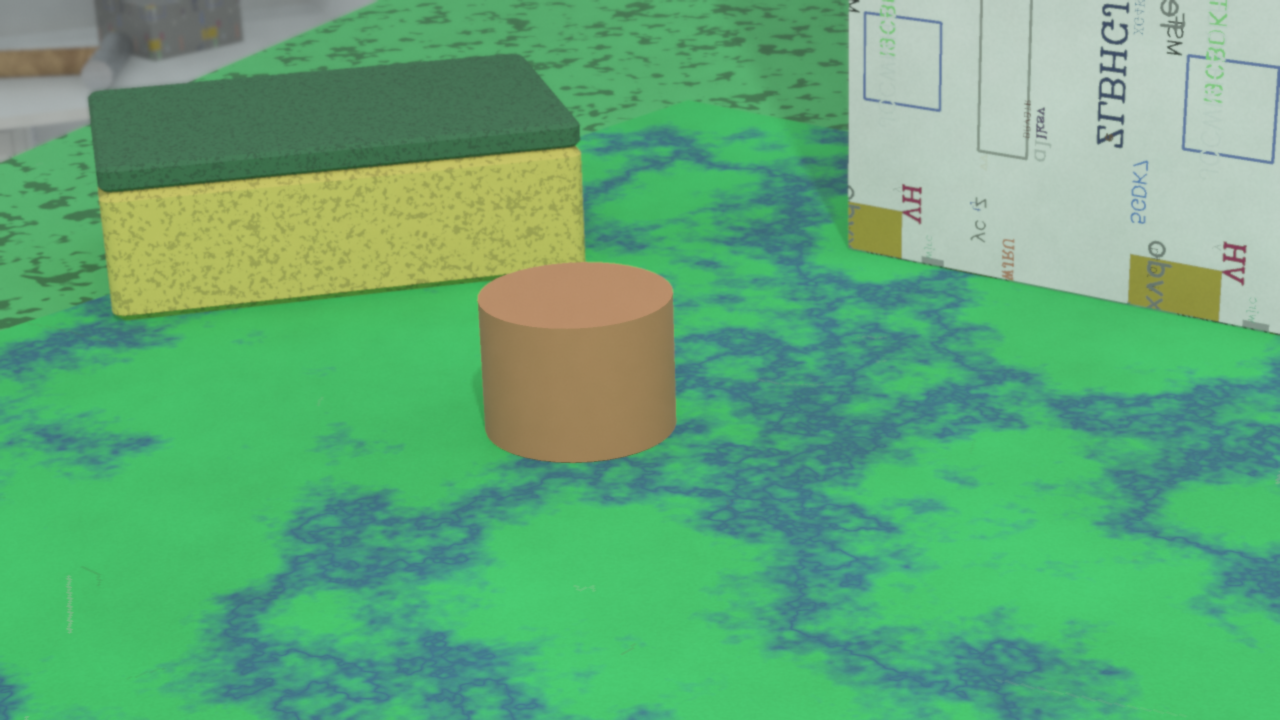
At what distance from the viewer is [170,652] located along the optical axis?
392 mm

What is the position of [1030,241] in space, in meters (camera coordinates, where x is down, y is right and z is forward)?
(-0.027, 0.089, 0.540)

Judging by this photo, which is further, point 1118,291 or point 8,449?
point 1118,291

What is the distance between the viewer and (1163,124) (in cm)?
51.1

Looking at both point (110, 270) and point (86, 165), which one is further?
point (86, 165)

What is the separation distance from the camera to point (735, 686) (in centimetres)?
37.6

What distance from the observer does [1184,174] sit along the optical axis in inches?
20.15

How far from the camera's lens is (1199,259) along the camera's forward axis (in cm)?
51.6

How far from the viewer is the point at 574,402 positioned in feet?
1.490

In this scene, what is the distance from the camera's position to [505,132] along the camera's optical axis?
546mm

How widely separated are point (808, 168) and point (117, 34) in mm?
1600

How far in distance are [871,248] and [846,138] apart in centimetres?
10.1

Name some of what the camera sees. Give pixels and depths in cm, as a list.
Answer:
- sponge [333, 183]: 54.0 cm

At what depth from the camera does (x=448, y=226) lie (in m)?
0.550

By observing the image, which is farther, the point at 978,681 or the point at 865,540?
the point at 865,540

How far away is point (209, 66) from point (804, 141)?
153.5 centimetres

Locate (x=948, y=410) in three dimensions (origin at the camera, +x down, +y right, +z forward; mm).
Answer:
(10, 62, 478)

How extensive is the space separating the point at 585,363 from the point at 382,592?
0.067 meters
